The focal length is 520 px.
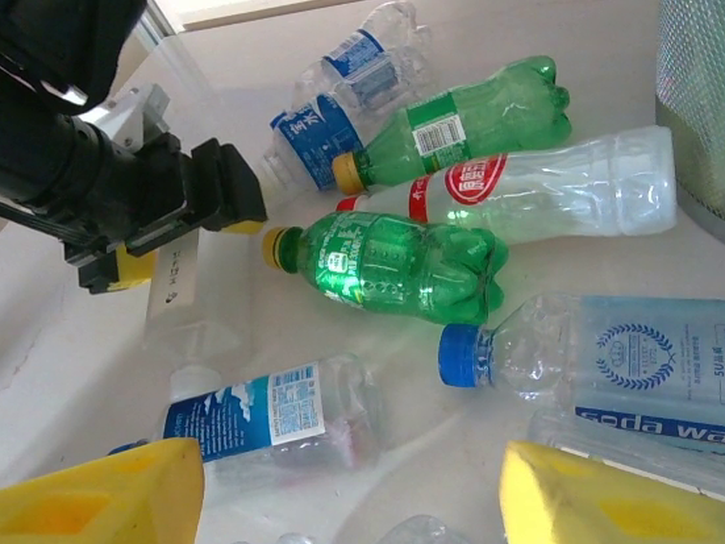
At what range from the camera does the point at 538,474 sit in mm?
78

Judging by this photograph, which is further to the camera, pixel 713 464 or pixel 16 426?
pixel 16 426

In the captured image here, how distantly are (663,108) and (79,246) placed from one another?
0.338 metres

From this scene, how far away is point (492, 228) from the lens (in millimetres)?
296

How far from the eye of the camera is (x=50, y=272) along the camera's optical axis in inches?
19.73

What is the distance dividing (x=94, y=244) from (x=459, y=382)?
22.3 centimetres

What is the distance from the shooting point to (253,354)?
1.151 ft

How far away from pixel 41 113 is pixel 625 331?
0.278 metres

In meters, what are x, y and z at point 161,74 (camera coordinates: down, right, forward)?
(-0.267, -0.273, 0.692)

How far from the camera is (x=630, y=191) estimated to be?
258 millimetres

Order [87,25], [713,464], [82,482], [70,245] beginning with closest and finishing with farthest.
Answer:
[82,482] < [713,464] < [87,25] < [70,245]

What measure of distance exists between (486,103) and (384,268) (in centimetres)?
13.3

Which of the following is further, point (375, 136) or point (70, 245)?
point (375, 136)

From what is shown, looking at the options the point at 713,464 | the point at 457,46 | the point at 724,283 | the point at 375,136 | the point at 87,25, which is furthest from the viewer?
the point at 457,46

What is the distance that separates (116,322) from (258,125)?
236 millimetres

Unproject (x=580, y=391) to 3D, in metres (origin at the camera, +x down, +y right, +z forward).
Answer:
(0.049, 0.089, 0.212)

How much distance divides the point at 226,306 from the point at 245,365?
0.043m

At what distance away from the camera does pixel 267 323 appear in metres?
0.362

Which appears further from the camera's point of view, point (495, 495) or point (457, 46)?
point (457, 46)

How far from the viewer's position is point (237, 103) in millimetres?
566

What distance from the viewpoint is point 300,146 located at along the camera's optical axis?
38.0 centimetres

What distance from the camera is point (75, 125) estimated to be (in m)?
0.257

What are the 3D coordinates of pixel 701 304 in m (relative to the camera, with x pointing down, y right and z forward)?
(0.014, 0.139, 0.215)
